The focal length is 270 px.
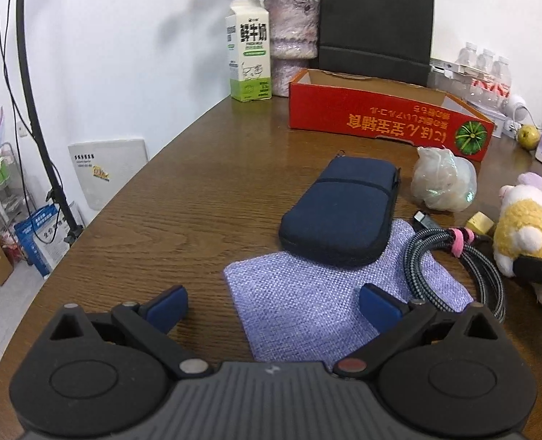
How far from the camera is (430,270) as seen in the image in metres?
0.16

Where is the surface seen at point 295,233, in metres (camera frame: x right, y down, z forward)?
(0.015, 0.008, 0.164)

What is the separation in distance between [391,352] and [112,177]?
1103 millimetres

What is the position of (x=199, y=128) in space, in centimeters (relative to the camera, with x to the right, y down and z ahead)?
(-11.4, -14.6, 40.4)

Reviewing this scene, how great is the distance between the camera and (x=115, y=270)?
17.2 centimetres

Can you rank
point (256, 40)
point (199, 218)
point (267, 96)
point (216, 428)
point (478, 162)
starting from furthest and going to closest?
point (267, 96)
point (256, 40)
point (478, 162)
point (199, 218)
point (216, 428)

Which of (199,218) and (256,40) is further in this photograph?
(256,40)

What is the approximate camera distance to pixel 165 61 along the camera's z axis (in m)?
0.65

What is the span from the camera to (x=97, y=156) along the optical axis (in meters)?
0.87

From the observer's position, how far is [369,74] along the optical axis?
0.50 meters

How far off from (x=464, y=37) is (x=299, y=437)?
2.789 feet

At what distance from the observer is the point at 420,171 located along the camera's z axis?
0.21 meters

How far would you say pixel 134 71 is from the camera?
668 millimetres

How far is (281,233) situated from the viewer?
0.565 feet

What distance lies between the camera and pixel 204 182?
0.873 feet

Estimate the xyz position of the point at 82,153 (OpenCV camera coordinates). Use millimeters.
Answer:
(-759, -270, 871)

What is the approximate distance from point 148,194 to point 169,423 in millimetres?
247

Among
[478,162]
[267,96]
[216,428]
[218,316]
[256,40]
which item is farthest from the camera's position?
[267,96]

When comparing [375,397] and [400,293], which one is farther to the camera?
[400,293]

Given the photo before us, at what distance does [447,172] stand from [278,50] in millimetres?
458

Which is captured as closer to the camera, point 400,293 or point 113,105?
point 400,293

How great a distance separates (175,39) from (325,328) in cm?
79.5

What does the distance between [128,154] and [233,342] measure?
91.9 cm
